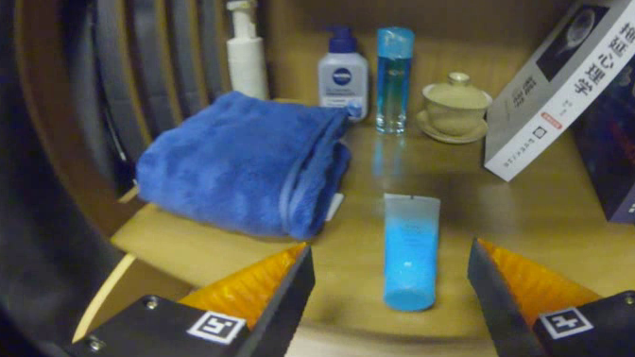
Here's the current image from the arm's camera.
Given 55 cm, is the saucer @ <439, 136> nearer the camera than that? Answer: Yes
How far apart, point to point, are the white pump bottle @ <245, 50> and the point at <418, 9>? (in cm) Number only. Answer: 22.1
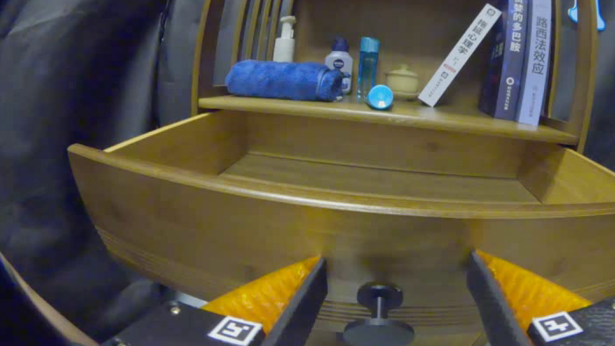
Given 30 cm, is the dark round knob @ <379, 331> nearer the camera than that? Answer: Yes
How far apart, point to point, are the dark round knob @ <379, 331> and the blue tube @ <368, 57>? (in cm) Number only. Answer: 54.3
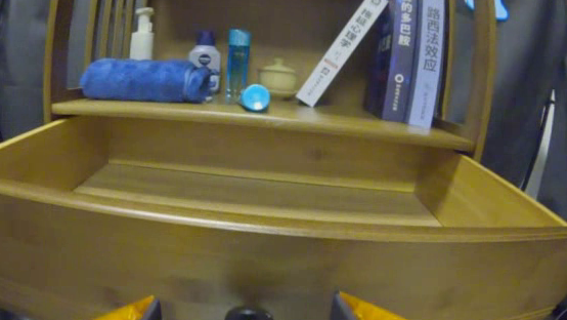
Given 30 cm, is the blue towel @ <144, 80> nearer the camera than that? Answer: No
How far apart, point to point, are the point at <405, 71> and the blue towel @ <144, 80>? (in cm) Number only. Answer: 35.6
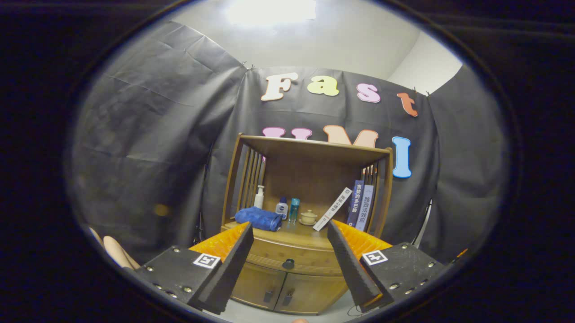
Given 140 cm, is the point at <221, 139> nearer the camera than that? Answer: Yes
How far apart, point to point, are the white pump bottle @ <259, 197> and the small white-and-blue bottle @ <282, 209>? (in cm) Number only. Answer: 13.1
